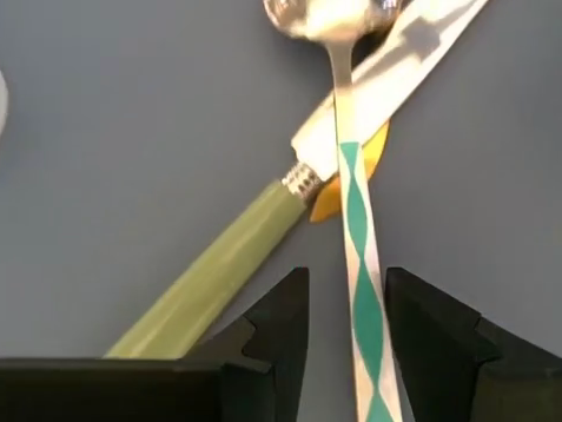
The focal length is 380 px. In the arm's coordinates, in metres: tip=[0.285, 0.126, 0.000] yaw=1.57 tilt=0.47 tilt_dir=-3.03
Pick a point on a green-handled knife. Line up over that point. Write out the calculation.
Green-handled knife: pixel (226, 252)
Where the gripper would land: (345, 280)
Gap right in the picture ≈ -0.037 m
Gap up in the picture ≈ 0.009 m
Picture right, in the arm's axes = (cos(yaw), sin(yaw)) = (cos(1.57), sin(1.57)) = (0.001, 1.000)
Picture up, in the arm's axes = (-sin(yaw), cos(yaw)) = (-1.000, 0.001)
Move = gap right * picture right + gap up * picture up = -0.037 * (0.001, 1.000) + 0.009 * (-1.000, 0.001) = (-0.009, -0.037) m
New position = tip + move = (0.285, 0.126) + (-0.009, -0.037) = (0.276, 0.089) m
Distance to move = sqrt((-0.009)^2 + (-0.037)^2) = 0.038 m
Lined up to begin with (within 0.02 m)? 0.038 >= 0.02, so no
